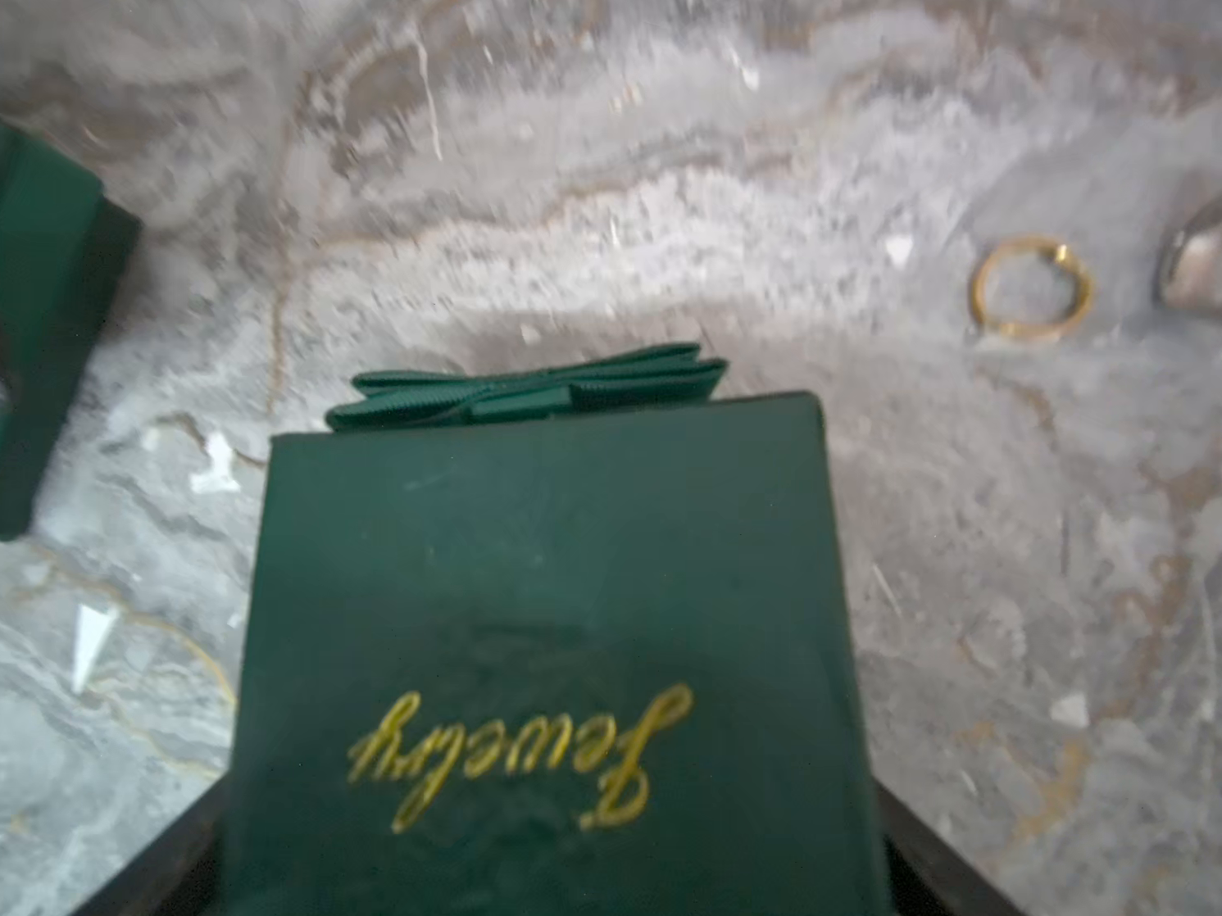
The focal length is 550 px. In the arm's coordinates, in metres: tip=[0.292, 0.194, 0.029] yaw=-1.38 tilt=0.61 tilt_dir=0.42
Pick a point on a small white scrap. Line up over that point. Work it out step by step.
Small white scrap: pixel (212, 482)
Going straight down, the gripper lands at: (568, 727)
Error right in the image ≈ -0.085 m
Error up in the image ≈ 0.048 m
Image right, in the arm's axes = (cos(yaw), sin(yaw)) = (cos(-1.38), sin(-1.38)) = (0.190, -0.982)
Image up, in the arm's axes = (-sin(yaw), cos(yaw)) = (0.982, 0.190)
Move = error right × image right + error up × image up = -0.085 × (0.190, -0.982) + 0.048 × (0.982, 0.190) = (0.031, 0.093) m
New position = tip + move = (0.292, 0.194) + (0.031, 0.093) = (0.323, 0.287) m
Length of the move = √(0.031² + 0.093²) = 0.098 m
Lined up before the move (within 0.02 m)? 0.098 ≥ 0.02, so no
